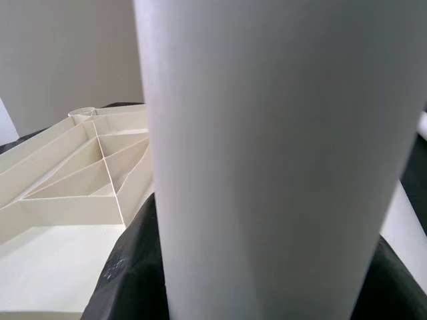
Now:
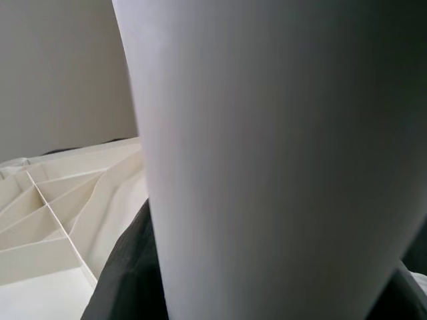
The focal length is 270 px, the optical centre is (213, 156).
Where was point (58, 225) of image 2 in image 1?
[110, 180]
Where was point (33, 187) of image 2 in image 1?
[96, 138]
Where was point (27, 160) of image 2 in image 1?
[95, 110]
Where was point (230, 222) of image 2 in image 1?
out of view
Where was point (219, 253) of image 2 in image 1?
out of view
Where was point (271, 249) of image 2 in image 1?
out of view
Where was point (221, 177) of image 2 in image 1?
out of view
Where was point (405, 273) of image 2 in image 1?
on the gripper
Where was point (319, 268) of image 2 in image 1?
out of view
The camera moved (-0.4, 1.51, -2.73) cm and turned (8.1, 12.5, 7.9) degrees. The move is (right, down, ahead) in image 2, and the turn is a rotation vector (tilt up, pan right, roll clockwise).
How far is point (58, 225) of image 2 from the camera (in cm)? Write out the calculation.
Same point in image 1: (110, 180)
Lens distortion: small
With the camera's turn undone = (110, 180) rotated by (-8.1, -12.5, -7.9) degrees = (39, 245)
Shift in y = 245 - 225 = 20 px
Pixels from centre = 245 - 156 = 89 px
Depth = (focal length · move down - pixels from centre · move ahead) / shift = (270 · 1.51 - 89 · (-2.73)) / 20 = (407.7 - (-242.97)) / 20 = 650.67 / 20 = 32.5 cm
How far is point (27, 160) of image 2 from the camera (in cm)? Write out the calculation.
Same point in image 1: (95, 110)
Lens distortion: small
With the camera's turn undone = (95, 110) rotated by (-8.1, -12.5, -7.9) degrees = (15, 168)
Shift in x = 15 - 27 = -12 px
Pixels from centre = 15 - 213 = -198 px
Depth = (focal length · move right - pixels from centre · move ahead) / shift = (270 · (-0.4) - (-198) · (-2.73)) / (-12) = (-108 - 540.54) / (-12) = -648.54 / (-12) = 54.0 cm
